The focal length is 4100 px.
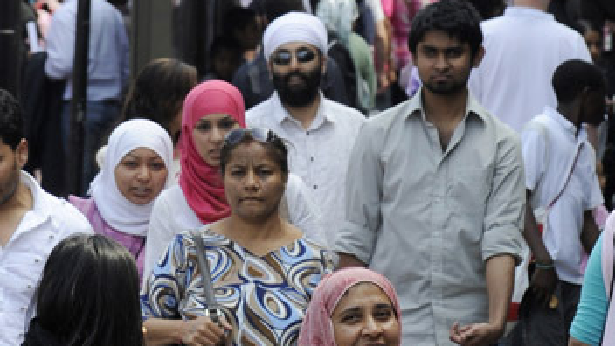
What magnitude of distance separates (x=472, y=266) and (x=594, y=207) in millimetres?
2837

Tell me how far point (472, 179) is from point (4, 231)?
1.98 m

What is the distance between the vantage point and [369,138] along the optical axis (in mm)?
13584

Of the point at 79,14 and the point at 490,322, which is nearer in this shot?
the point at 490,322

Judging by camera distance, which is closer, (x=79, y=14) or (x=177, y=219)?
(x=177, y=219)

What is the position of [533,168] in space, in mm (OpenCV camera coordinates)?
(867, -17, 15707)

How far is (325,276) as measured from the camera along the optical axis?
11083 mm

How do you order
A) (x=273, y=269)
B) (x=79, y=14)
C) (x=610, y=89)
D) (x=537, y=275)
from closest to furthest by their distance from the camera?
1. (x=273, y=269)
2. (x=537, y=275)
3. (x=79, y=14)
4. (x=610, y=89)

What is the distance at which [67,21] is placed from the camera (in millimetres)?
25114

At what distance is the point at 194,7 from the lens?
24881 millimetres

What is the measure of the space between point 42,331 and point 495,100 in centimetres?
1052

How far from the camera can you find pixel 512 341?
16.2m

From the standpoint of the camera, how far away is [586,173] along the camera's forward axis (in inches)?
628

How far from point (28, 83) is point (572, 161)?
9967mm

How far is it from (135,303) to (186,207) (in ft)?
13.1

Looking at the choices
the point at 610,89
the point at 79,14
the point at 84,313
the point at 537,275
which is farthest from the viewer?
the point at 610,89

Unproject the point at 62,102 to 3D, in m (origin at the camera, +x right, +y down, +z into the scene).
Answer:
(-1.53, -0.44, 25.59)

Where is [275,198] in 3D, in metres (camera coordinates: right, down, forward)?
(-0.10, 0.07, 12.08)

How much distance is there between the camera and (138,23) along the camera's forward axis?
2353 cm

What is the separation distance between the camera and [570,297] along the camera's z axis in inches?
616

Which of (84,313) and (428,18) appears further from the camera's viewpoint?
(428,18)

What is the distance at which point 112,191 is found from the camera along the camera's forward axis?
45.6 feet

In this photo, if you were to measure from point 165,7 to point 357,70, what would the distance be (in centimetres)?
239
